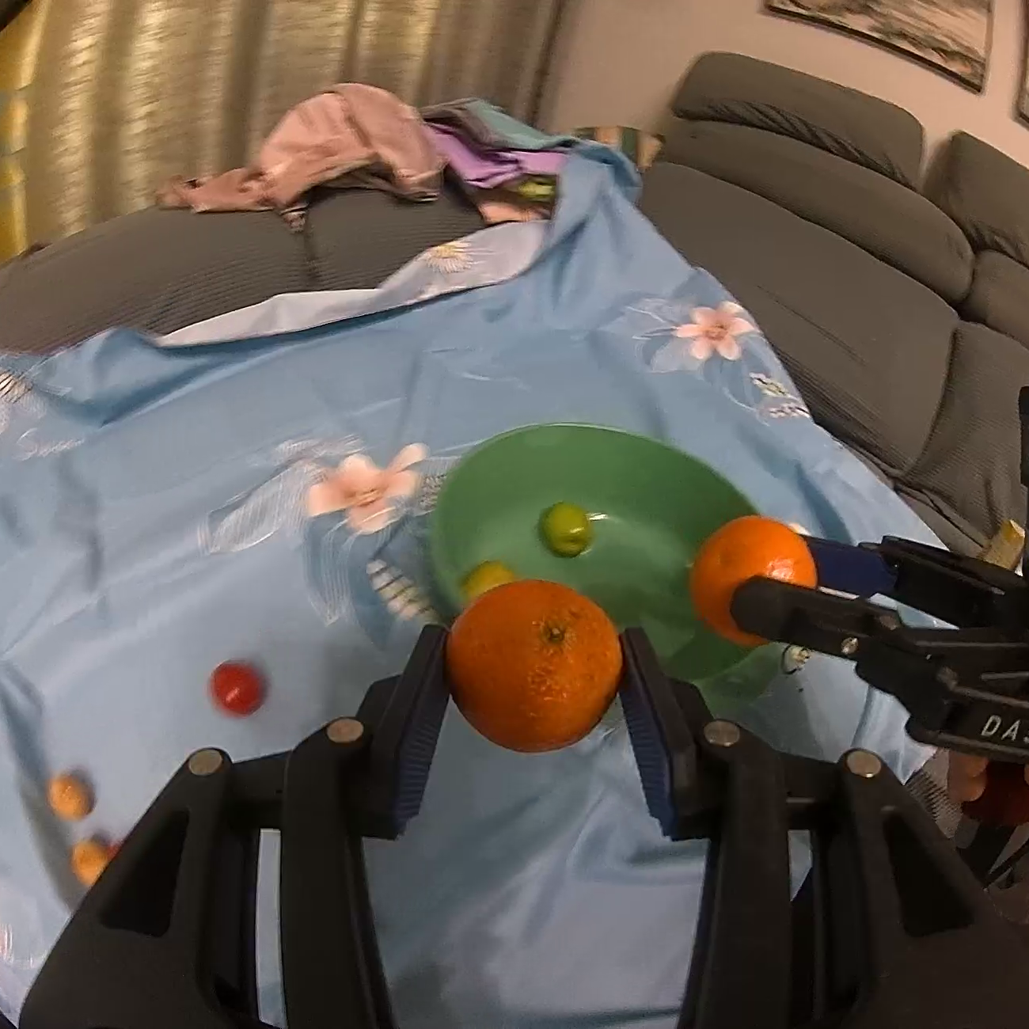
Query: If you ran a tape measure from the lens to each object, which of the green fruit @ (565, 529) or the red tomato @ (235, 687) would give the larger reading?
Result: The green fruit
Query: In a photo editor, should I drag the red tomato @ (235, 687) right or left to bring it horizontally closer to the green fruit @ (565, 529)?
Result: Right
